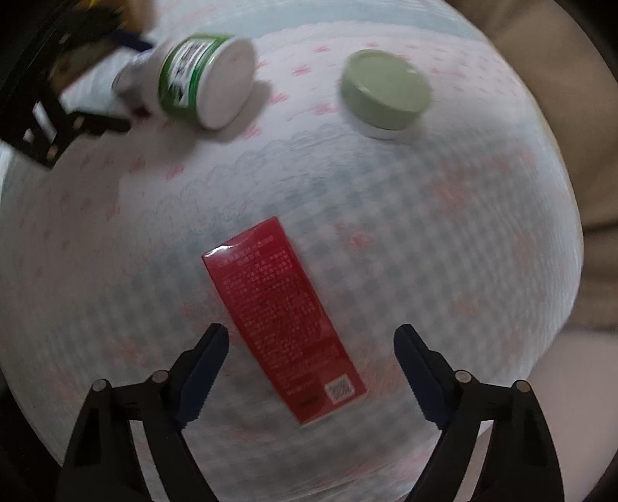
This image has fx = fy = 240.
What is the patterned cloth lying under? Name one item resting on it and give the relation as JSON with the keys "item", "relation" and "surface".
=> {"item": "red box", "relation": "on", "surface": "patterned cloth"}
Please give distance of the spot at 222,431 from the flat red box @ 282,317.
=> 11.4 cm
does the camera sit more than 8 cm from the flat red box @ 282,317
=> yep
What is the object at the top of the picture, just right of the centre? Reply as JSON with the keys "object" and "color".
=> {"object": "round container or lid", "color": "green"}
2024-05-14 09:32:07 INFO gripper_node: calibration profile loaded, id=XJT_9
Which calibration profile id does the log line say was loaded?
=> The loaded calibration profile id is XJT_9.
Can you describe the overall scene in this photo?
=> A round table covered with a pale checked and floral cloth is seen from above, with a few small items on it. Dark gripper fingers reach in from the bottom edge, and another dark mechanical part shows at the upper left. Beige, cushion-like material is visible on the right.
